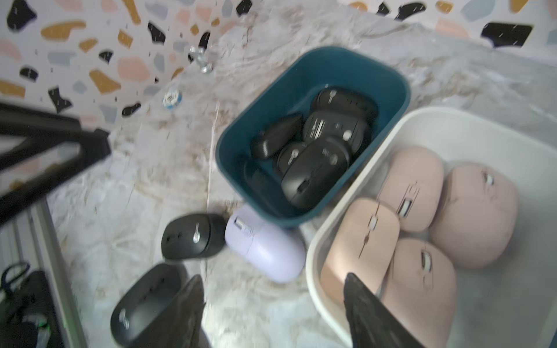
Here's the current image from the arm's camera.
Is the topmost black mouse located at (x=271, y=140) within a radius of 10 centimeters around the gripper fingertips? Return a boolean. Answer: false
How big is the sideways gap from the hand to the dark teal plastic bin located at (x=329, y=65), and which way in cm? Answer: right: 8.4 centimeters
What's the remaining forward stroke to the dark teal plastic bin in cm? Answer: 27.9 centimeters
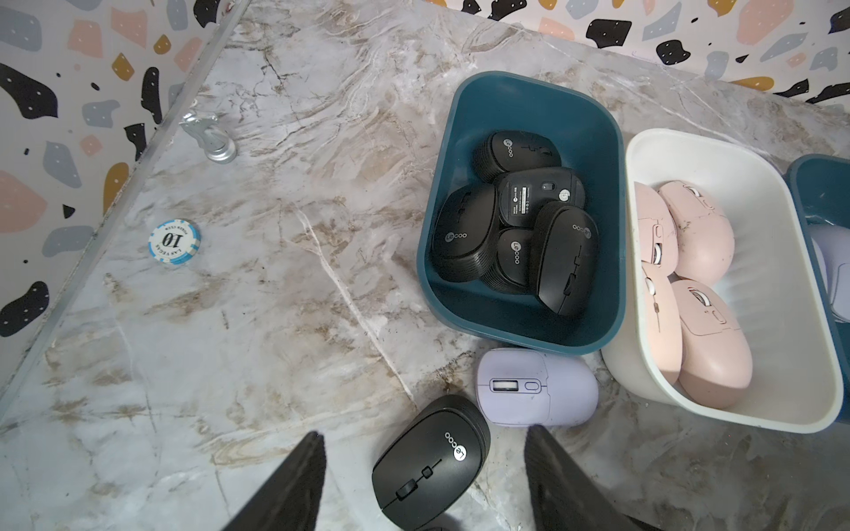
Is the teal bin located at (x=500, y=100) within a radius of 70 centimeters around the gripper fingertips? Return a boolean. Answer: true
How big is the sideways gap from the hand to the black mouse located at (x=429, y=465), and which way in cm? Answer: right: 0.7 centimeters
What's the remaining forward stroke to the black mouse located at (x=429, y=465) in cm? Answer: 7.3 centimeters
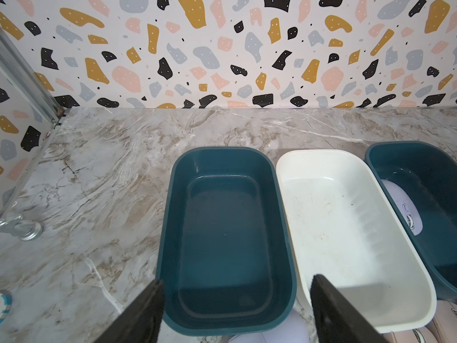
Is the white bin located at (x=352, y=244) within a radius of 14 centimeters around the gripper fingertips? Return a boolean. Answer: false
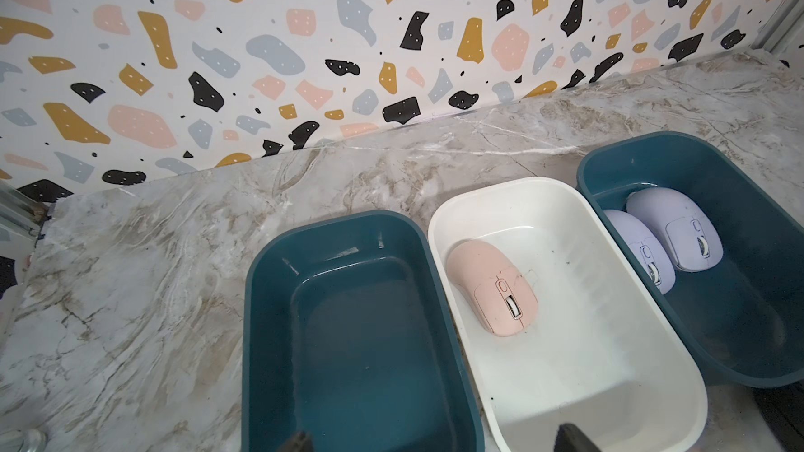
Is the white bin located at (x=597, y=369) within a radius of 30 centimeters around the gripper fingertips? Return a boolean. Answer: true
